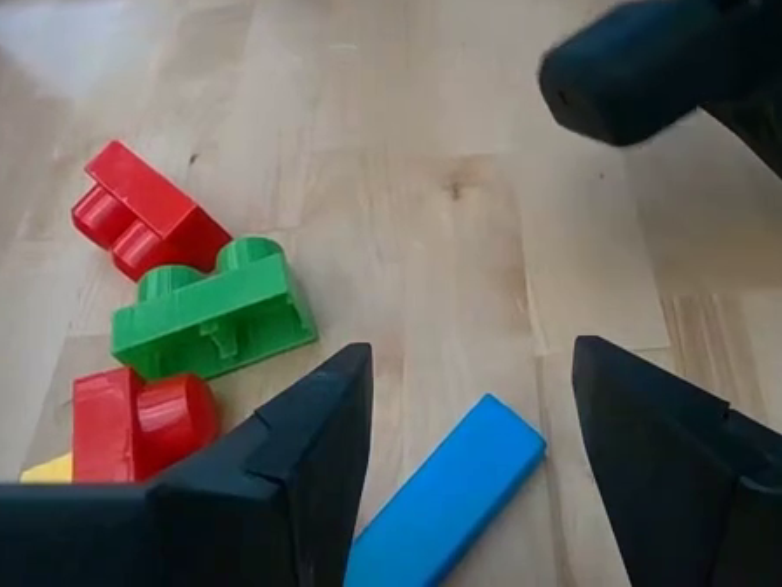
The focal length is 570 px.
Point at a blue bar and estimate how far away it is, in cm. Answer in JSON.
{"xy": [444, 500], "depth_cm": 16.5}
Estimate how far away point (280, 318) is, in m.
0.205
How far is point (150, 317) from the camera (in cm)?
19.3
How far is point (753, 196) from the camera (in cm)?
22.1
